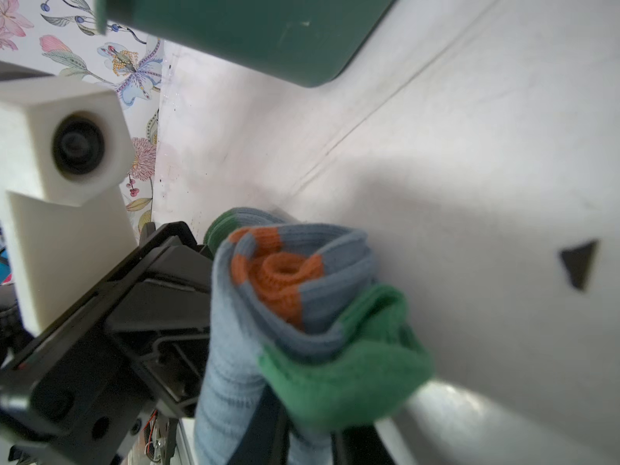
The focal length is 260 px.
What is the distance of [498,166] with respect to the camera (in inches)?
2.51

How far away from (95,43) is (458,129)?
2.428 ft

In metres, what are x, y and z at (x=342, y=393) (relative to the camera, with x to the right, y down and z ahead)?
(0.008, 0.035, 0.063)

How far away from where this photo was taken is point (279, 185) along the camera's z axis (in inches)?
5.70

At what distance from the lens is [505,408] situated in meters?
0.066

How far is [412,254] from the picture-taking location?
8.3 centimetres

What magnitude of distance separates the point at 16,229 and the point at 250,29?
3.69 inches

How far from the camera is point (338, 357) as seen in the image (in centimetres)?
7.0

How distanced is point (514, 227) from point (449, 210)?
0.016m

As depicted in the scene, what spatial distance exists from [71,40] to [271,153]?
2.118ft

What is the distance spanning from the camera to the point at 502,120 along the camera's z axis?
0.063 meters

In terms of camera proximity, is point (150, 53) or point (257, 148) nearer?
point (257, 148)

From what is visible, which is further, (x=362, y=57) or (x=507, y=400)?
(x=362, y=57)

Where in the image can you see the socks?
(291, 282)

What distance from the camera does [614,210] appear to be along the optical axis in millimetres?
50

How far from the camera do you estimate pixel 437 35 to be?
0.248 ft

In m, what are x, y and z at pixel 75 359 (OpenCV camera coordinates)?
(-0.080, 0.040, 0.089)

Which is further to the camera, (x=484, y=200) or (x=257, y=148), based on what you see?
(x=257, y=148)

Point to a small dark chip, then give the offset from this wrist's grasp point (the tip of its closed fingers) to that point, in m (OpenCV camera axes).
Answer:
(579, 264), offset (0.057, -0.040, -0.042)
